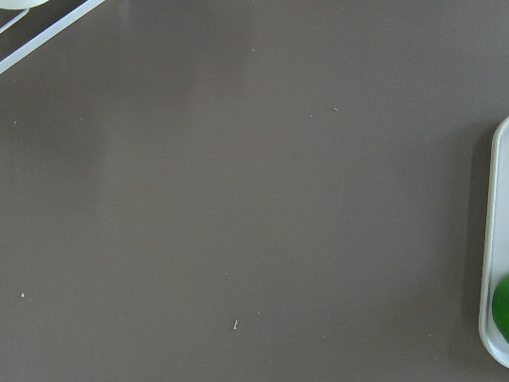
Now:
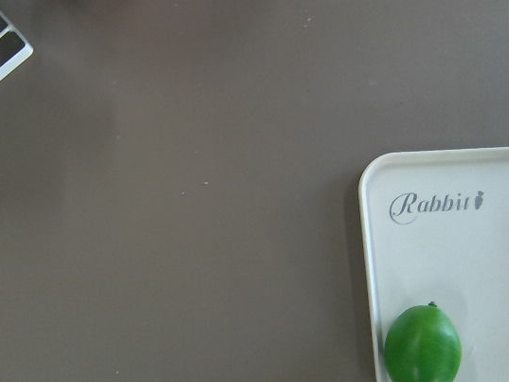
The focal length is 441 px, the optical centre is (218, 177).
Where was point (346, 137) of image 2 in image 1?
[486, 85]
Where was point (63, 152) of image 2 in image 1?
[196, 57]
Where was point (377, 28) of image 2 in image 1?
out of view
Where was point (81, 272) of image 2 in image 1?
[200, 177]
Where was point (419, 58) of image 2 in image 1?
out of view
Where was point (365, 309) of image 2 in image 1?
[477, 259]
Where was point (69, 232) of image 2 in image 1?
[194, 137]
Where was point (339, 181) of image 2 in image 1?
[472, 128]
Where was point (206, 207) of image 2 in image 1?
[332, 133]
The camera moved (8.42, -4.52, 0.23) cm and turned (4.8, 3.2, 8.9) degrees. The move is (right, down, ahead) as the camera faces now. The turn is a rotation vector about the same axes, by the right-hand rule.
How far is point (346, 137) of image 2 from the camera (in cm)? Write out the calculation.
In image 1: (486, 85)
Lens distortion: small
With the camera's turn undone = (486, 85) rotated by (-4.8, -3.2, -8.9) degrees = (436, 89)
Disparity in x = 436 - 346 = 90 px
Pixels from centre = 436 - 218 = 218 px
Depth = (focal length × move right - pixels from centre × move ahead) / disparity = (441 × 8.42 - 218 × 0.23) / 90 = (3713.22 - 50.14) / 90 = 3663.08 / 90 = 40.7 cm
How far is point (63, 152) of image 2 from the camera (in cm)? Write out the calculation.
In image 1: (196, 57)
Lens distortion: small
With the camera's turn undone = (196, 57) rotated by (-4.8, -3.2, -8.9) degrees = (157, 102)
Disparity in x = 157 - 63 = 94 px
Pixels from centre = 157 - 218 = -61 px
Depth = (focal length × move right - pixels from centre × move ahead) / disparity = (441 × 8.42 - (-61) × 0.23) / 94 = (3713.22 - (-14.03)) / 94 = 3727.25 / 94 = 39.7 cm
